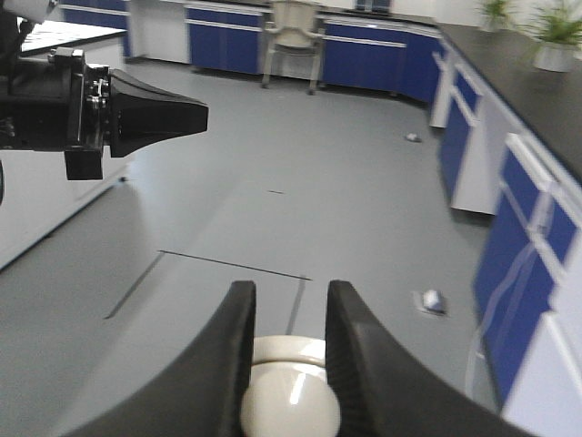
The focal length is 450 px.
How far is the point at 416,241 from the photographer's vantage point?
2.10 metres

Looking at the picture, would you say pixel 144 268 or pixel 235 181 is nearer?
pixel 144 268

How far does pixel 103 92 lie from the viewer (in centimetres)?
31.1

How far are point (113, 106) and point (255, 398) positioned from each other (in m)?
0.28

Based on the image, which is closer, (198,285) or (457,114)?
(198,285)

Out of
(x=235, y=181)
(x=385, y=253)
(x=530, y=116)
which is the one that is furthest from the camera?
(x=235, y=181)

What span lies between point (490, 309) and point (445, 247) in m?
0.64

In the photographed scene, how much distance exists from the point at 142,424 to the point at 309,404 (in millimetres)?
28

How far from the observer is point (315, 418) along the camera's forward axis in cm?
7.2

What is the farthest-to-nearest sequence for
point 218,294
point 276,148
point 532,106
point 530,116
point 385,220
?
1. point 276,148
2. point 385,220
3. point 218,294
4. point 532,106
5. point 530,116

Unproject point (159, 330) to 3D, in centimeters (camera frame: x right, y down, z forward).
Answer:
(-43.9, 41.0, 147.3)

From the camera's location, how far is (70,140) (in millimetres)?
271

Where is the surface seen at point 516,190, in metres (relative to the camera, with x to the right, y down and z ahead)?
(0.652, -0.041, 1.324)

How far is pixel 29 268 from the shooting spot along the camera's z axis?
170.3 cm

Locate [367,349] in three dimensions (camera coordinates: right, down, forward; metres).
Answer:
(0.013, 0.026, 0.081)

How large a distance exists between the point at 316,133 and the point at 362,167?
662mm

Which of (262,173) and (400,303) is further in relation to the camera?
(262,173)

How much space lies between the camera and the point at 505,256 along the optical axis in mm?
1389

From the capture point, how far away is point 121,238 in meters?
1.93

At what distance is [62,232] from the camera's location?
6.350 feet

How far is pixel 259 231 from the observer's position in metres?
2.06

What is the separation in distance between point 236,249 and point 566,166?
1.27 m

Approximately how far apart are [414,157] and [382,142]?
0.32 metres
